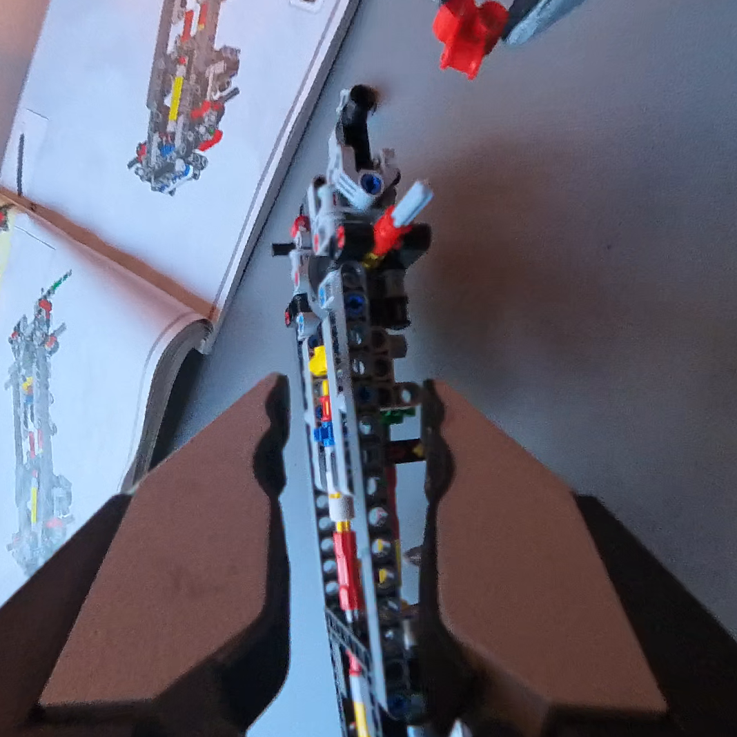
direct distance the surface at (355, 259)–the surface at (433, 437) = 65 millimeters
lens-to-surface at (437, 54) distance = 237 millimeters
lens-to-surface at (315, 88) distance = 258 millimeters
